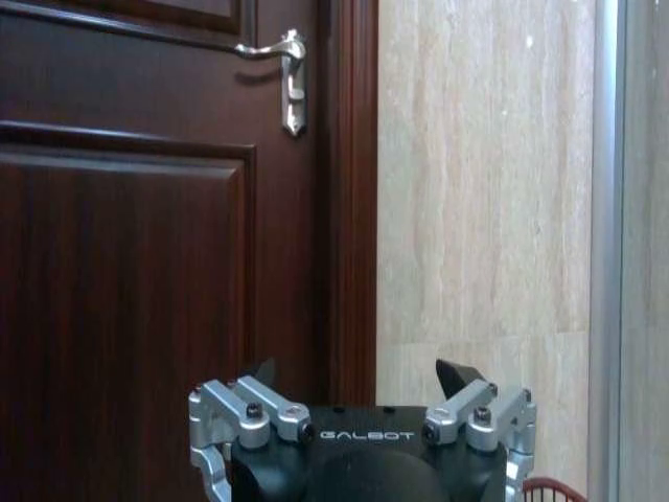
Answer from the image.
estimated depth of the silver door handle at pixel (285, 76) (mm) ... 630
pixel (471, 338) observed depth (mm) ... 626
distance camera to pixel (545, 374) (mm) ... 666
pixel (547, 401)-pixel (27, 258) closer to camera ... pixel (27, 258)
pixel (287, 186) camera range (mm) ... 640
pixel (171, 325) camera range (mm) ... 599
